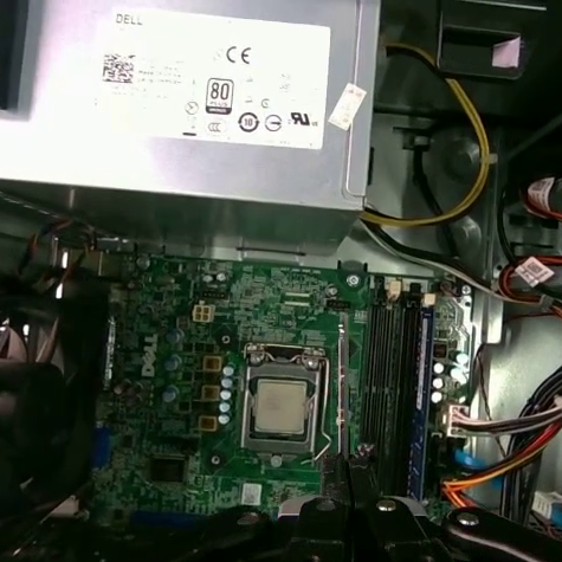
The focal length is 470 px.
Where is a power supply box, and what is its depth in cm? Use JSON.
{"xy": [168, 121], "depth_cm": 15.5}
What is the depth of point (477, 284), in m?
0.290
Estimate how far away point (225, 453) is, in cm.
29.2
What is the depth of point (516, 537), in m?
0.105
